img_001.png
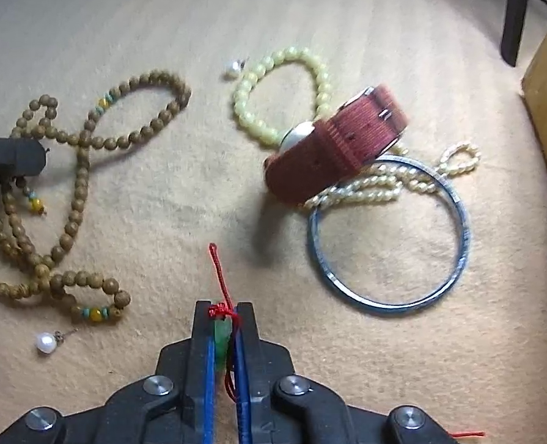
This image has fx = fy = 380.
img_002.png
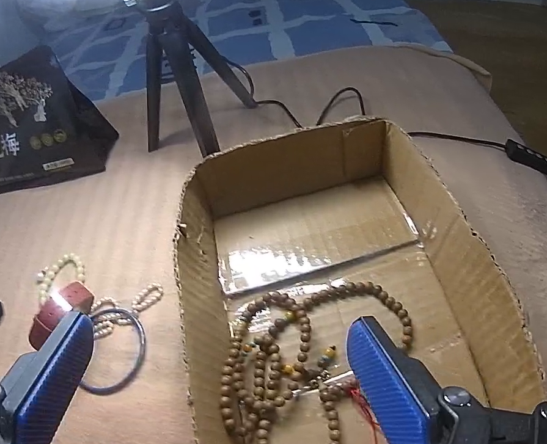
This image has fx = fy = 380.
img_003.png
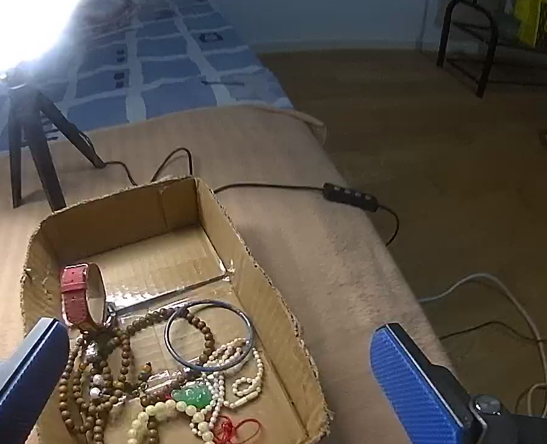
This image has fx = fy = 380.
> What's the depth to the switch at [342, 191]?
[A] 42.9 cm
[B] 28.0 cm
[A] 42.9 cm
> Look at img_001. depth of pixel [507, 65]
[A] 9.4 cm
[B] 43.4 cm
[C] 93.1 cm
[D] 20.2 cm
[D] 20.2 cm
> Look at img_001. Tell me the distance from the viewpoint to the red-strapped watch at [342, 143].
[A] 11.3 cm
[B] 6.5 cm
[A] 11.3 cm
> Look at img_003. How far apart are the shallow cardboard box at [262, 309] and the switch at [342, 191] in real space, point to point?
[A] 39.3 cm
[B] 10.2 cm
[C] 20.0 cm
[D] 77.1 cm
[C] 20.0 cm
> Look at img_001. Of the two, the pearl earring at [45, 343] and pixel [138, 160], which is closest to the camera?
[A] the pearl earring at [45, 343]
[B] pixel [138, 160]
[A] the pearl earring at [45, 343]
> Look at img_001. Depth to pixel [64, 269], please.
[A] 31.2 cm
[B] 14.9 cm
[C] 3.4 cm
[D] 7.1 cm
[B] 14.9 cm
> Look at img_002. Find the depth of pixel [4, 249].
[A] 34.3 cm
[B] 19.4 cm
[A] 34.3 cm
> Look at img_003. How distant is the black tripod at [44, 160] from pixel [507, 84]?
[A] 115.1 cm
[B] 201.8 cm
[B] 201.8 cm
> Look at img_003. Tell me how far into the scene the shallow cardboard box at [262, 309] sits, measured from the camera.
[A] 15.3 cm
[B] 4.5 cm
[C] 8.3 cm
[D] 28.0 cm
[D] 28.0 cm
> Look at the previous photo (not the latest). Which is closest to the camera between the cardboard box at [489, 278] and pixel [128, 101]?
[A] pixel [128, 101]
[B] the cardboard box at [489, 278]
[B] the cardboard box at [489, 278]
